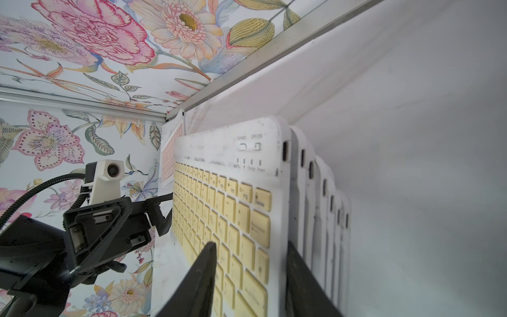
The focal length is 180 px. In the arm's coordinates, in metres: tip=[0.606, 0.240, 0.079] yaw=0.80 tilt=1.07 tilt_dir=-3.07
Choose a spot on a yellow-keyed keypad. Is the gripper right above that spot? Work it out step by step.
Yellow-keyed keypad: at (233, 208)
Going straight down, the gripper lands at: (249, 253)
Gap right in the image ≈ -0.020 m
Gap up in the image ≈ 0.020 m
Image right, in the arm's axes = (cos(yaw), sin(yaw)) = (cos(0.80), sin(0.80)) = (0.697, 0.717)
Image up, in the arm's axes = (-sin(yaw), cos(yaw)) = (-0.717, 0.697)
Move = gap right × image right + gap up × image up = -0.020 × (0.697, 0.717) + 0.020 × (-0.717, 0.697) = (-0.028, 0.000) m
New position = tip + move = (0.606, 0.240) + (-0.028, 0.000) = (0.578, 0.240) m
Length of the move = √((-0.028)² + 0.000²) = 0.028 m
Lined up (within 0.02 m)? 0.028 ≥ 0.02, so no
